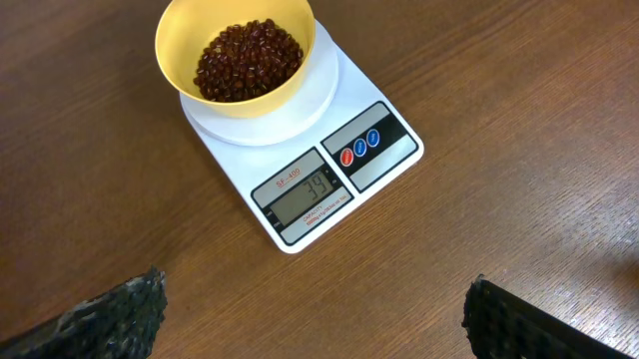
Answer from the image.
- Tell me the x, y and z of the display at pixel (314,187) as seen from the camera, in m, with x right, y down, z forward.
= (-0.005, 0.006, 0.272)
